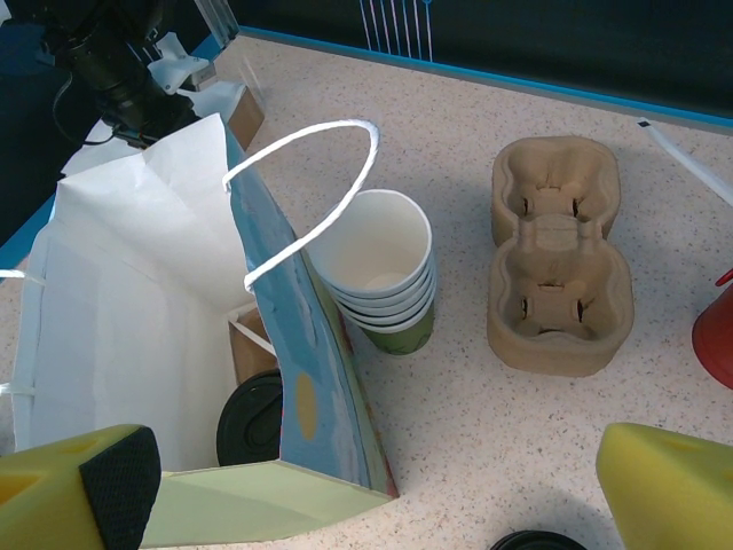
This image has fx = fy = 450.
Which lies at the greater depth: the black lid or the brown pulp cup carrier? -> The brown pulp cup carrier, by depth.
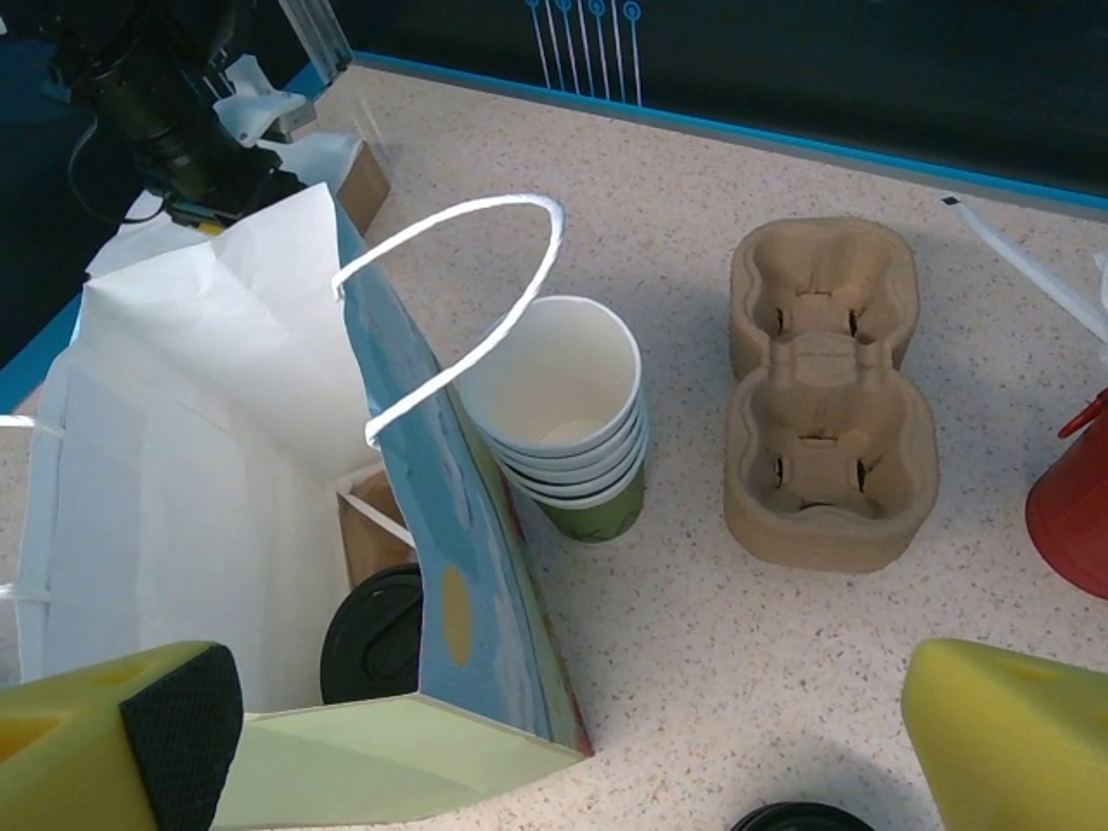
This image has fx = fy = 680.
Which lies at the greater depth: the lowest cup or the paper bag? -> The lowest cup, by depth.
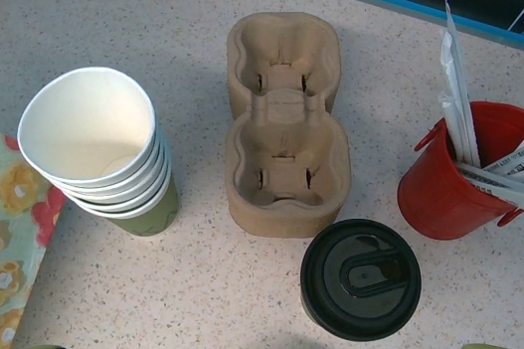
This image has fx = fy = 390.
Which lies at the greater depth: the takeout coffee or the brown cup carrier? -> The brown cup carrier, by depth.
